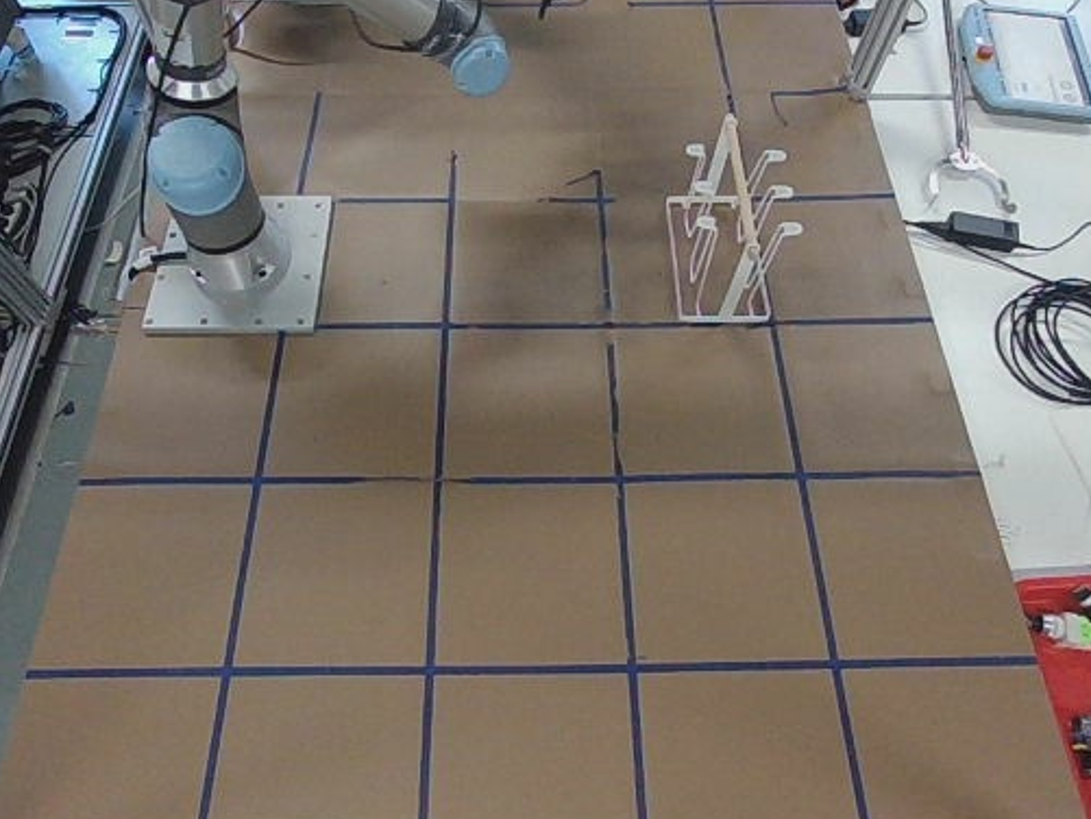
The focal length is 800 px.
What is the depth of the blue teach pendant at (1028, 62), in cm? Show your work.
Physical size ≈ 22.5 cm
Opposite edges: (966, 56), (1090, 68)
Size in pixels = sqrt((1090 - 966)^2 + (68 - 56)^2) = 125 px
Distance from the camera = focal length * physical size / size in pixels = 800 * 22.5 / 125 = 144.0 cm
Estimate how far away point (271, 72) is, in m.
1.44
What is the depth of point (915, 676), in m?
0.93
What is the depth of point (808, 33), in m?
1.49
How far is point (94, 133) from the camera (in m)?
2.29
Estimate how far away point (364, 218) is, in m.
1.28
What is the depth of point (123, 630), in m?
0.97
